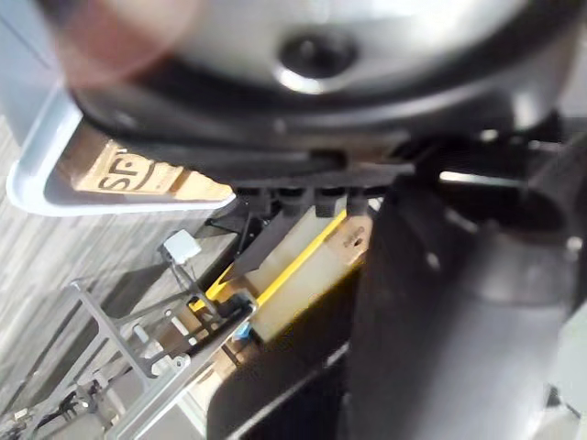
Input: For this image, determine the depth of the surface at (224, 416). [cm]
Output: 9.4 cm
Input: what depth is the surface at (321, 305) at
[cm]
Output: 9.7 cm
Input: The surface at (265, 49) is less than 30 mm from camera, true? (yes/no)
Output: no
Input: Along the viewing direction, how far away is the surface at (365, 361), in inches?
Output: 2.5 in
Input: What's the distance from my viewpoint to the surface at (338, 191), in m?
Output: 0.089 m
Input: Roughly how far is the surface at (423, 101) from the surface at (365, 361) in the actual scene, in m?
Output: 0.055 m
